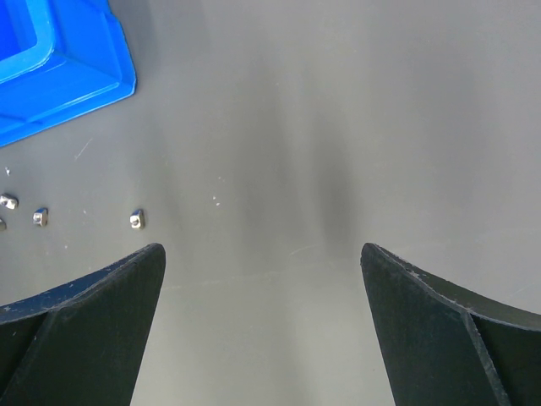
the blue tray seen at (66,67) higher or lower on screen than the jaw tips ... higher
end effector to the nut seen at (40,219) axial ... 8 cm
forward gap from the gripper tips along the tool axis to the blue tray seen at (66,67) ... 10 cm
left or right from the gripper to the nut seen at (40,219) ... left
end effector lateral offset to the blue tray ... 11 cm to the left
